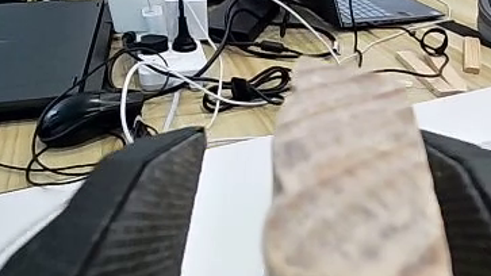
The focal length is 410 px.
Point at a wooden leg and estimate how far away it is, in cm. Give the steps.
Pixel: (355, 242)
Opposite edges: (264, 252), (445, 243)
Size in the image = √((445 − 264)² + (252 − 243)²) = 181 px
Actual size ≈ 2.8 cm
Distance from the camera = focal length × actual size ÷ size in the image = 410 × 2.8 ÷ 181 = 6.3 cm
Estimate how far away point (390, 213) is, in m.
0.07
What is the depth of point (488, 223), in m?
0.06
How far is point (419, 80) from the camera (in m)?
0.63
